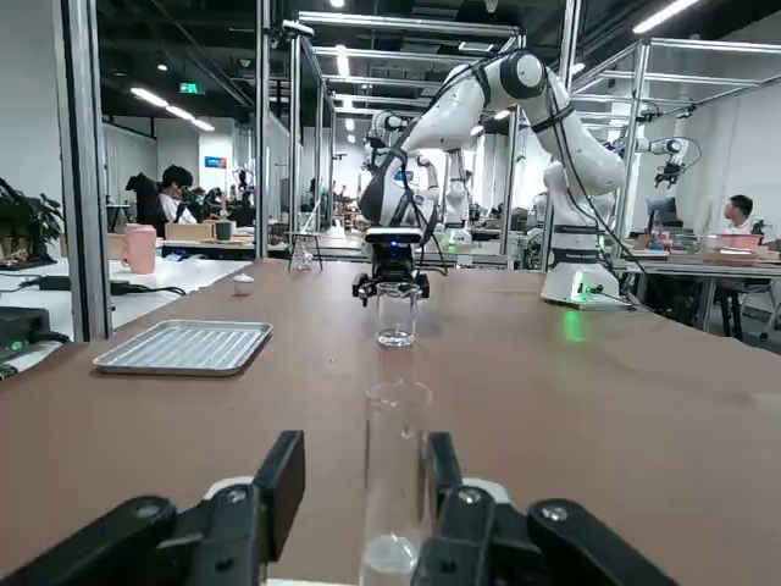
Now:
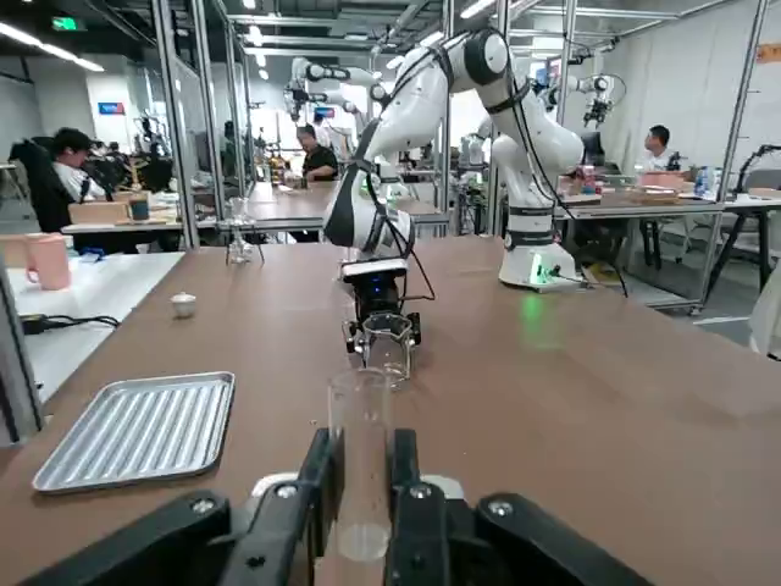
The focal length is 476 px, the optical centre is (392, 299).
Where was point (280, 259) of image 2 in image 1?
[336, 270]
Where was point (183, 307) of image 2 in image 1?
[242, 285]
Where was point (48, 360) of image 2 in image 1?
[124, 308]
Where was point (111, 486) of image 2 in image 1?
[153, 373]
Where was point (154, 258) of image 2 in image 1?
[226, 262]
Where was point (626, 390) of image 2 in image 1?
[644, 371]
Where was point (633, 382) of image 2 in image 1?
[653, 367]
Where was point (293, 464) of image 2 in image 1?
[307, 379]
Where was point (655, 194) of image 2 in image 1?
[731, 255]
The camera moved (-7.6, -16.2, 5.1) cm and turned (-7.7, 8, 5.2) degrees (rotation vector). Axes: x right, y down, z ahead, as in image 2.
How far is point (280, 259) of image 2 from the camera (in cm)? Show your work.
In image 1: (336, 270)
Lens distortion: small
With the camera's turn undone = (336, 270) rotated by (7.7, -8, -5.2) degrees = (260, 212)
Parallax in y = 212 - 259 = -47 px
Pixels from centre = 212 - 299 = -87 px
Depth = (focal length * move down - pixels from centre * move ahead) / parallax = (476 * (-16.2) - (-87) * 5.1) / (-47) = (-7711.2 - (-443.7)) / (-47) = -7267.5 / (-47) = 154.6 cm
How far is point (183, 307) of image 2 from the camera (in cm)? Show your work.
In image 1: (242, 285)
Lens distortion: small
With the camera's turn undone = (242, 285) rotated by (7.7, -8, -5.2) degrees = (159, 236)
Parallax in y = 236 - 307 = -71 px
Pixels from centre = 236 - 299 = -63 px
Depth = (focal length * move down - pixels from centre * move ahead) / parallax = (476 * (-16.2) - (-63) * 5.1) / (-71) = (-7711.2 - (-321.3)) / (-71) = -7389.9 / (-71) = 104.1 cm
